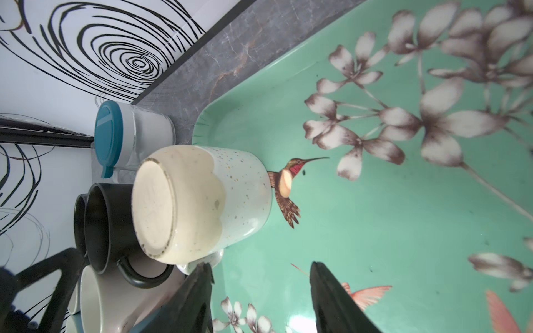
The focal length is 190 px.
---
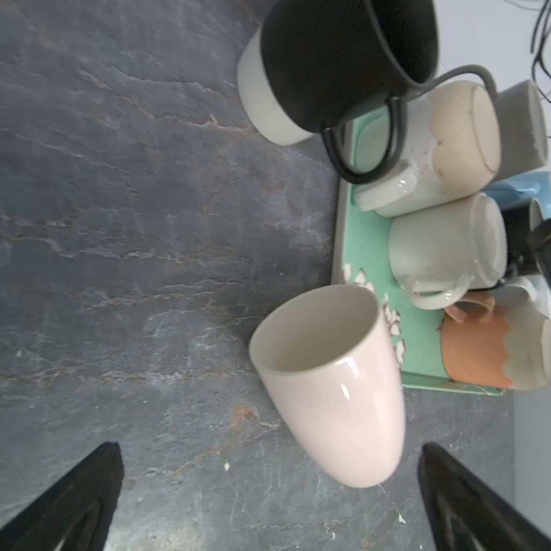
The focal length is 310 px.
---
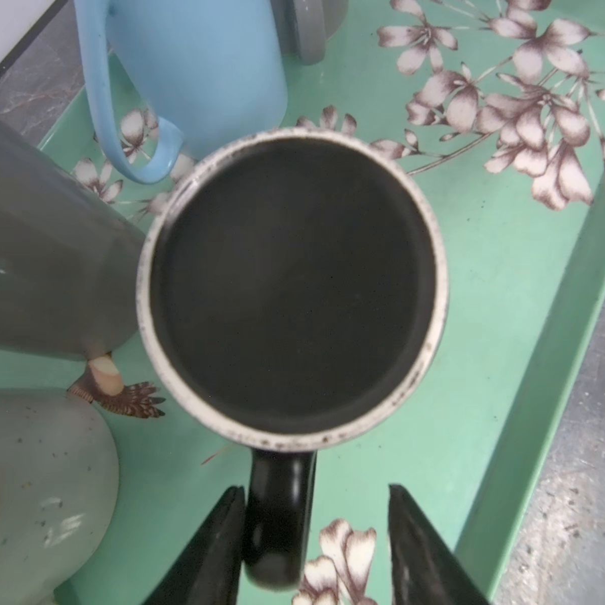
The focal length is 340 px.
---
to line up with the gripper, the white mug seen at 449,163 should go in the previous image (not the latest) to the left.
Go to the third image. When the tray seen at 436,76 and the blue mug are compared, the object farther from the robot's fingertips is the tray.
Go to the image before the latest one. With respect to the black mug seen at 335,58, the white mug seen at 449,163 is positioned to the right in the frame.
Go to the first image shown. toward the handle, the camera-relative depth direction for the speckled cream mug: farther
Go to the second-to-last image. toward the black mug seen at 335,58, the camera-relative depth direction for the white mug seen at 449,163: closer
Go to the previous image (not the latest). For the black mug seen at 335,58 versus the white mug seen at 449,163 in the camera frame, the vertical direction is up.
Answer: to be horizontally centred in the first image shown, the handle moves right.
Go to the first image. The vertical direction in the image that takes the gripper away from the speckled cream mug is down.
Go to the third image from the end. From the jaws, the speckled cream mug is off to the left as seen in the photo.
